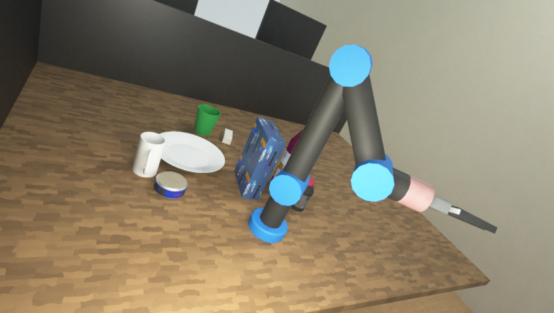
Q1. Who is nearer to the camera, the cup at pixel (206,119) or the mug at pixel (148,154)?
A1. mug

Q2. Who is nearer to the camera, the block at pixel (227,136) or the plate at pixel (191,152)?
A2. plate

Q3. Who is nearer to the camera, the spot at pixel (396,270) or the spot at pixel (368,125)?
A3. spot at pixel (368,125)

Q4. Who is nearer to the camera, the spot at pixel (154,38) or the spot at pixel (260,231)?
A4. spot at pixel (260,231)

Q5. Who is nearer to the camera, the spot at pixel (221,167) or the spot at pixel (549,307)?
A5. spot at pixel (221,167)

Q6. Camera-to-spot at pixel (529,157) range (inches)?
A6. 89.7

